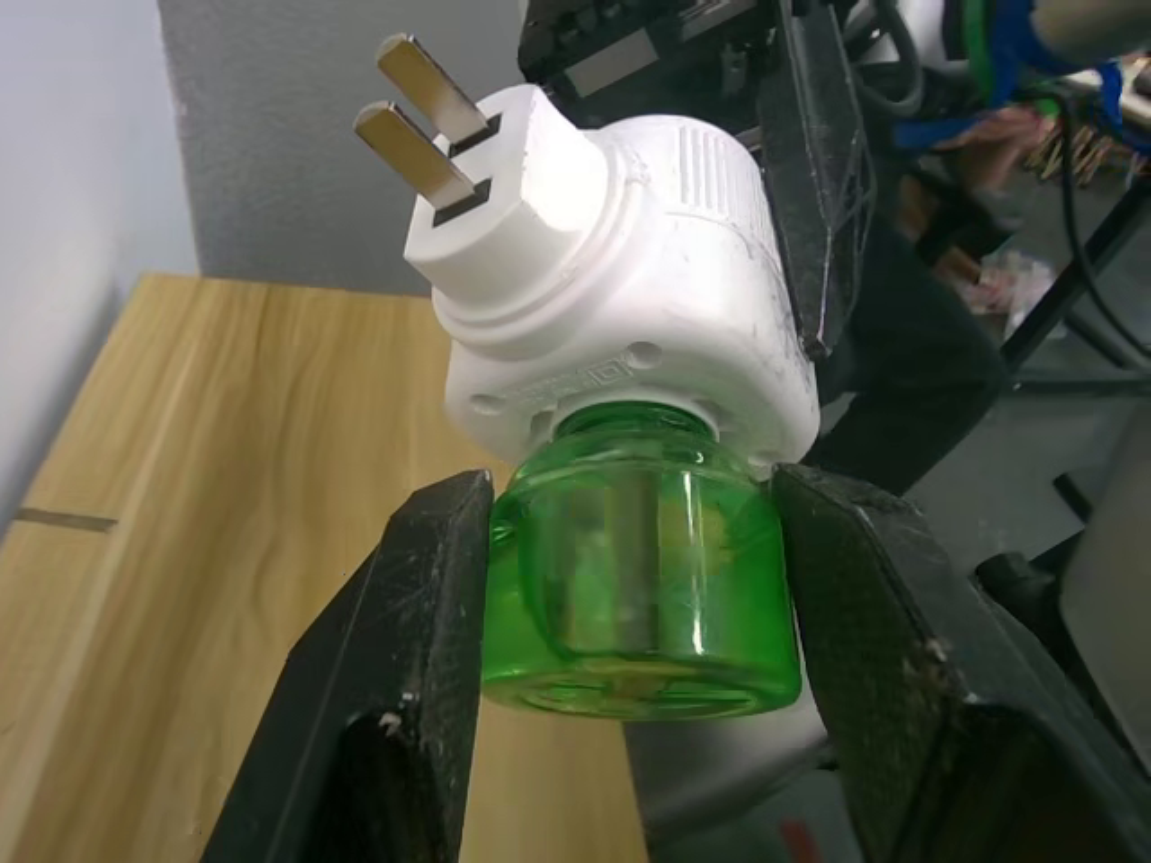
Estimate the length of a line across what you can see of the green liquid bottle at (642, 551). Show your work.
Real size ≈ 4.6 cm
Opposite edges: (642, 401), (642, 720)
Size in pixels = 720 − 401 = 319 px
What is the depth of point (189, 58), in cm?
59.9
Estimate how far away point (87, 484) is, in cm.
38.7
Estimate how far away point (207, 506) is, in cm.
39.5
